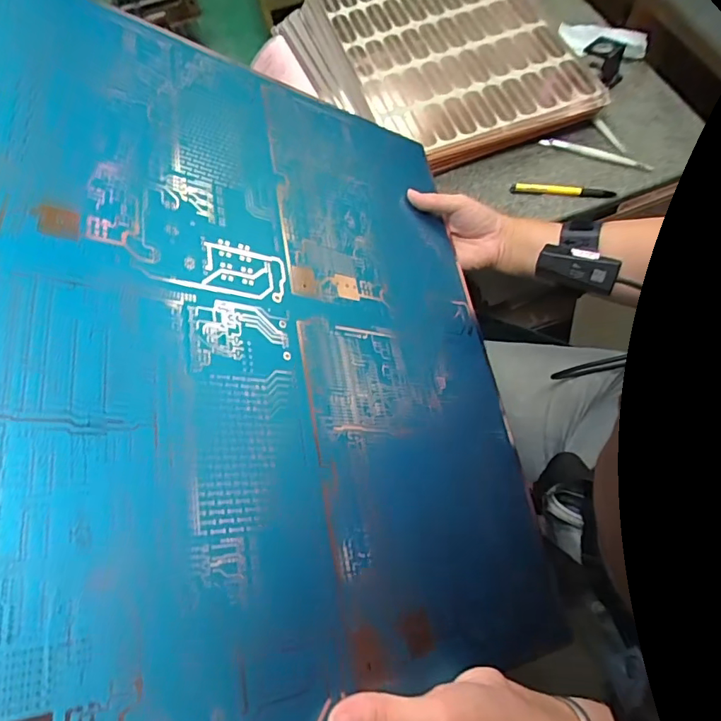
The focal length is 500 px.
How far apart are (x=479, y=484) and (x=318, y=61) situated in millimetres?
715

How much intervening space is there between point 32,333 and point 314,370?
0.167m

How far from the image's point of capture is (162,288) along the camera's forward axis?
309 millimetres

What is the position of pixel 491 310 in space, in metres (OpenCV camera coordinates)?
(0.265, -0.101, 1.015)

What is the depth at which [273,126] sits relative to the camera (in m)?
0.436

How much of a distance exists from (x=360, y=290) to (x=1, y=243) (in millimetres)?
240

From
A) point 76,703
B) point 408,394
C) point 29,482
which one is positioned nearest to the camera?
point 76,703

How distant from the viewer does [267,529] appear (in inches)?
10.96

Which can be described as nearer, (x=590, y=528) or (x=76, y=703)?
(x=76, y=703)

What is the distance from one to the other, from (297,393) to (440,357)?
0.504 ft

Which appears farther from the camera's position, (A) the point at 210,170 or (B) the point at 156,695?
(A) the point at 210,170

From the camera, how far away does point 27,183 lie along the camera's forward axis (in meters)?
0.287

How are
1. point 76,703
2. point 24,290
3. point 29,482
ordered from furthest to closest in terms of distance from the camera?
1. point 24,290
2. point 29,482
3. point 76,703

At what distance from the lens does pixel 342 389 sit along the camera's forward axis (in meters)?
0.360

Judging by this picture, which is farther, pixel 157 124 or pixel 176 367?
pixel 157 124

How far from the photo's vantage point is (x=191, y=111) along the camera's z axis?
0.388 meters

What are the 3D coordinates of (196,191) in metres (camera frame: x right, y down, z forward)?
(-0.117, -0.120, 0.358)

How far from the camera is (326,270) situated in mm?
399

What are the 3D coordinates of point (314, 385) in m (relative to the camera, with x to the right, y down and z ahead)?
(-0.031, 0.017, 0.347)

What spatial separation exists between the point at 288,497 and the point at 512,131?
59.5cm

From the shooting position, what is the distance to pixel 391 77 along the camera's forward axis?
0.733 m

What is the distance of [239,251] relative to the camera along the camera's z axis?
356 millimetres

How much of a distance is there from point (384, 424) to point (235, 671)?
0.602ft
